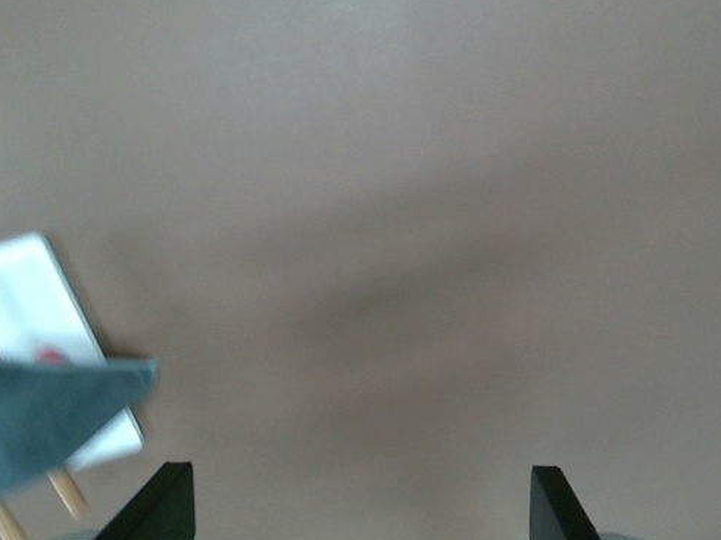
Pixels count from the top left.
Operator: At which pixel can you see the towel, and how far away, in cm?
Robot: column 15, row 420, 50.4 centimetres
